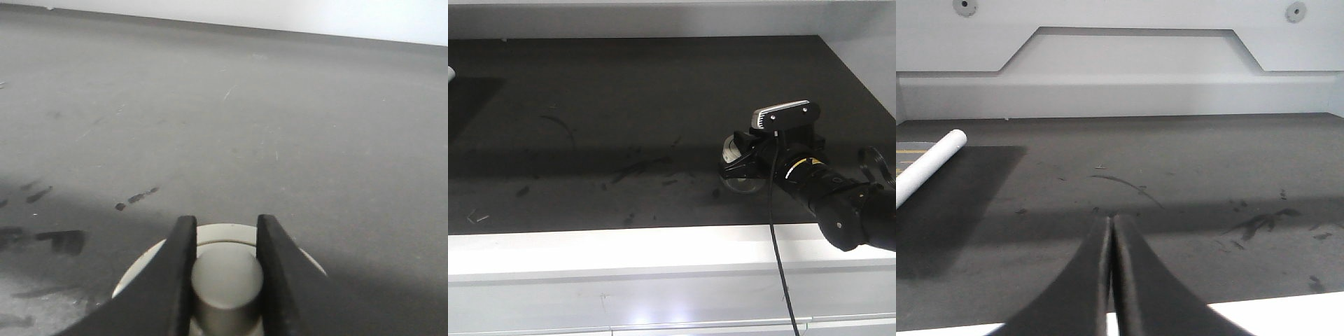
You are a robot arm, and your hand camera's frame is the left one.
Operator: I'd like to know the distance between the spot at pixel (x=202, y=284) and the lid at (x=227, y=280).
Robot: The distance of the spot at pixel (x=202, y=284) from the lid at (x=227, y=280) is about 0.7 cm.
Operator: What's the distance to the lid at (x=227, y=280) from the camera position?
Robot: The lid at (x=227, y=280) has a depth from the camera of 9.4 cm.
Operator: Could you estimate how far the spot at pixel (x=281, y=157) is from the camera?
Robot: In this image, the depth of the spot at pixel (x=281, y=157) is roughly 32.7 cm.
